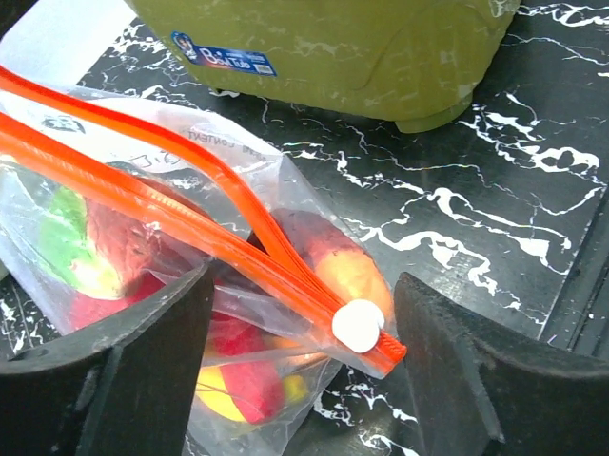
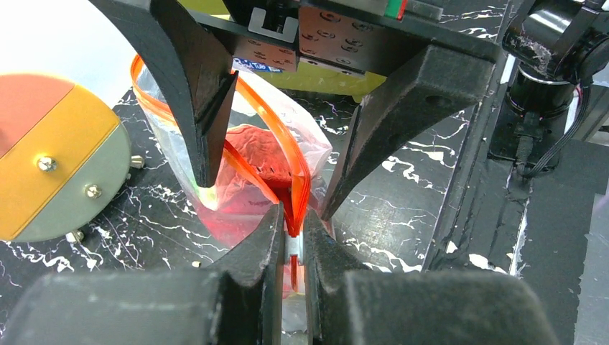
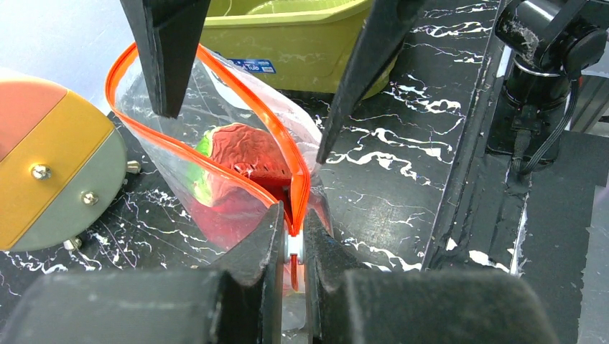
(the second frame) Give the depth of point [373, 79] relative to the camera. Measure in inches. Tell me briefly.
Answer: The camera is separated from point [373, 79] by 17.3 inches.
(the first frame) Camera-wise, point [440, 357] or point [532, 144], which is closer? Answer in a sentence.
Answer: Of point [440, 357] and point [532, 144], the shallower in depth is point [440, 357].
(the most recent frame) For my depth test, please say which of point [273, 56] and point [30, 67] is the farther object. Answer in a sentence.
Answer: Of point [273, 56] and point [30, 67], the one sitting further away is point [30, 67].
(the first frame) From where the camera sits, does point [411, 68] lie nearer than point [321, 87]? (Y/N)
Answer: Y
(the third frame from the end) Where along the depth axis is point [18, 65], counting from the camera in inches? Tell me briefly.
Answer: Judging by eye, point [18, 65] is 23.6 inches from the camera.
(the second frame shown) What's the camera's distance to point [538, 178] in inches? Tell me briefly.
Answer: The depth of point [538, 178] is 13.7 inches.
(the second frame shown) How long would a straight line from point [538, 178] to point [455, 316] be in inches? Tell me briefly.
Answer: The distance separating point [538, 178] and point [455, 316] is roughly 16.0 inches.
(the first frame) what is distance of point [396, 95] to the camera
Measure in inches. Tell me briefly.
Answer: The image puts point [396, 95] at a depth of 12.6 inches.
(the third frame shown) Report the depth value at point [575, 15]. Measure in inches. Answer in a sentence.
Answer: Seen from the camera, point [575, 15] lies at a depth of 10.5 inches.
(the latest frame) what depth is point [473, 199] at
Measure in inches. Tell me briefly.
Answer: In camera coordinates, point [473, 199] has a depth of 13.9 inches.
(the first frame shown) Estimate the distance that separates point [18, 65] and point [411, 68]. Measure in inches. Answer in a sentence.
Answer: The direct distance between point [18, 65] and point [411, 68] works out to 23.4 inches.
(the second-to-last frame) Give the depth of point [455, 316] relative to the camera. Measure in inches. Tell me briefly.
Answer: From the lens, point [455, 316] is about 1.2 inches away.
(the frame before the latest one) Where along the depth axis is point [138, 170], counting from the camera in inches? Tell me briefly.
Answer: Along the camera's viewing axis, point [138, 170] is 21.8 inches out.
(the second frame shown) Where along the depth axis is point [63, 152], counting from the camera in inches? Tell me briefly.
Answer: Point [63, 152] has a depth from the camera of 16.9 inches.
